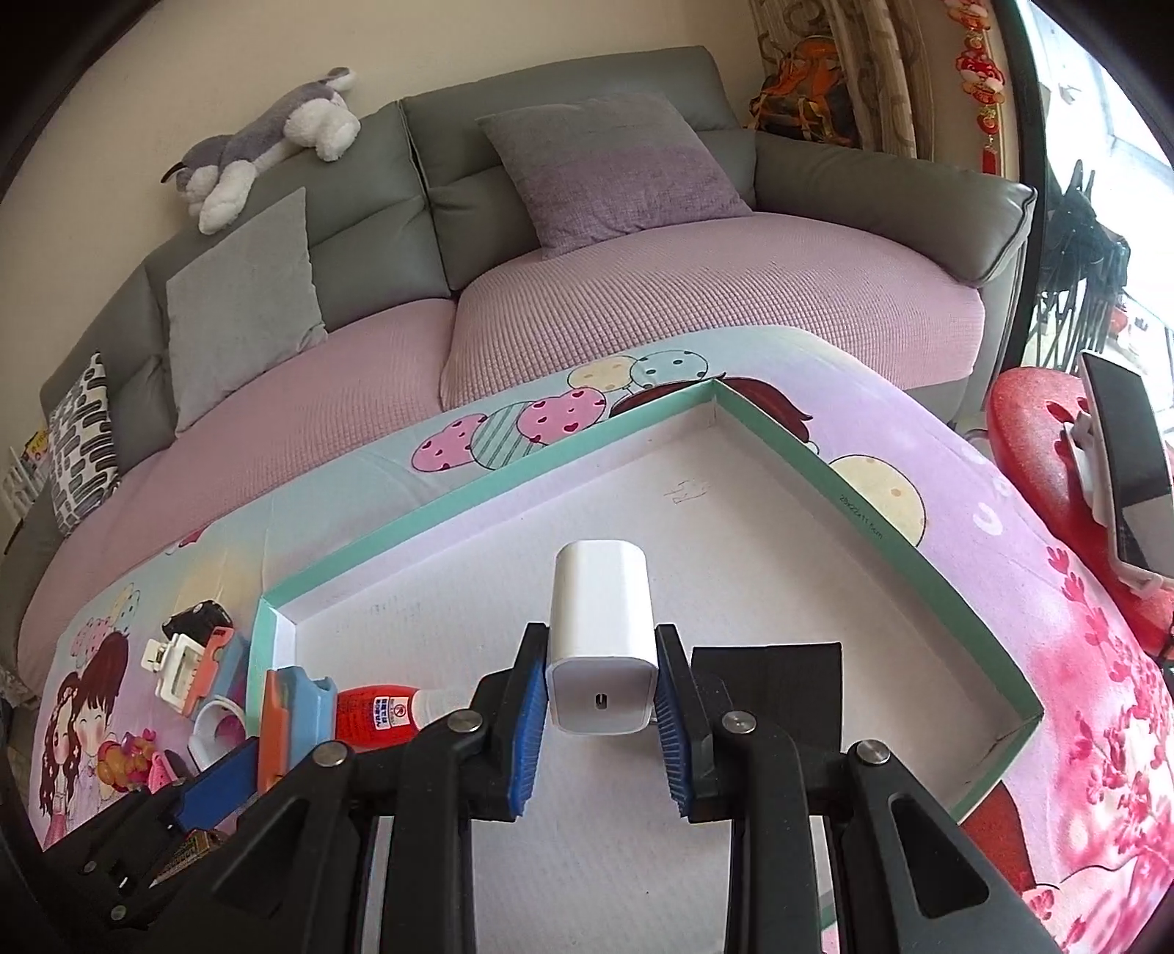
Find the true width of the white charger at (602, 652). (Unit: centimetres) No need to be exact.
Roughly 3 centimetres.

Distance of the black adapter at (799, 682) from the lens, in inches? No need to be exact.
Roughly 5 inches.

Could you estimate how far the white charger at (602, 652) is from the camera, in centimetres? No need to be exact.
Roughly 10 centimetres.

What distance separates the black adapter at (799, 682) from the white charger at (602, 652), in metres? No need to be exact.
Roughly 0.07 metres.

